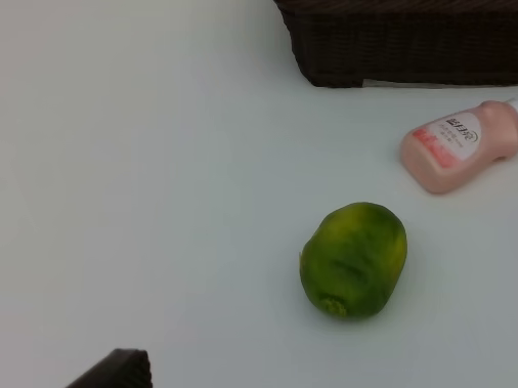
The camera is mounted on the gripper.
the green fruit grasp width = 5.7 centimetres.
